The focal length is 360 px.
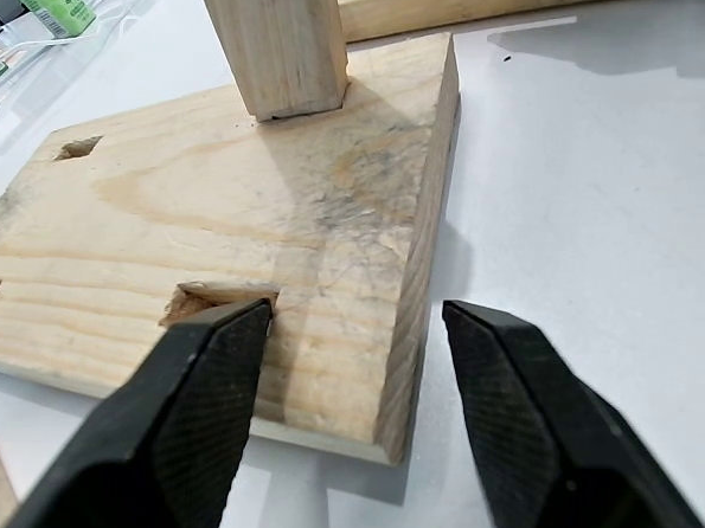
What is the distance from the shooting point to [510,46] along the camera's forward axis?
18.7cm

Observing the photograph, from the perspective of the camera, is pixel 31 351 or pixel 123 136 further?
pixel 123 136

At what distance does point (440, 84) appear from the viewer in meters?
0.136

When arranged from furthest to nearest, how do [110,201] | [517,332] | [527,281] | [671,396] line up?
1. [110,201]
2. [527,281]
3. [671,396]
4. [517,332]

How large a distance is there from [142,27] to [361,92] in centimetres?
38.7

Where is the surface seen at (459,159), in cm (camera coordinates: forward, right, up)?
(15.8, 4.6, 4.5)

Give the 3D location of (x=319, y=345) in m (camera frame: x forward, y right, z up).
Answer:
(0.091, -0.009, -0.021)

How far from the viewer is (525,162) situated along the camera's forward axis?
145mm

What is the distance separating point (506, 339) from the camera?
0.220 ft

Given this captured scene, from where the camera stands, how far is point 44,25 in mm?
528

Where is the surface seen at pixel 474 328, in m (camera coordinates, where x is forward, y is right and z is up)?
(0.076, 0.026, -0.014)

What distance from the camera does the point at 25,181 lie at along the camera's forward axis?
0.201 meters

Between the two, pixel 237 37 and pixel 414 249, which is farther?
pixel 237 37

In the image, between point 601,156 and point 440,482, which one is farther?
point 601,156

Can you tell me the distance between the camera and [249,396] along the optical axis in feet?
0.264

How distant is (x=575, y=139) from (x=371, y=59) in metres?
0.087

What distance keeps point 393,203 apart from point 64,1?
2.199ft

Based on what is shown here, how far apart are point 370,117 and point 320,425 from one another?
0.350 feet

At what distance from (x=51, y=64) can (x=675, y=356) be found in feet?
2.087

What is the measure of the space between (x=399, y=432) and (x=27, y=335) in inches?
5.42

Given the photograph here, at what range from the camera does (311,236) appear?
11.1cm

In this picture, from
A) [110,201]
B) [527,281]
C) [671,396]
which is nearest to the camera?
[671,396]

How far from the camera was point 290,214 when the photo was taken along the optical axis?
0.119 meters
